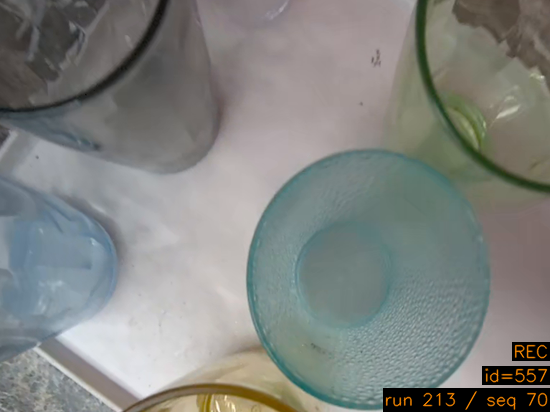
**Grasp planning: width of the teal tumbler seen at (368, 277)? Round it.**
8 centimetres.

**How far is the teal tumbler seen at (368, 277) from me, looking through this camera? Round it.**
16 centimetres.

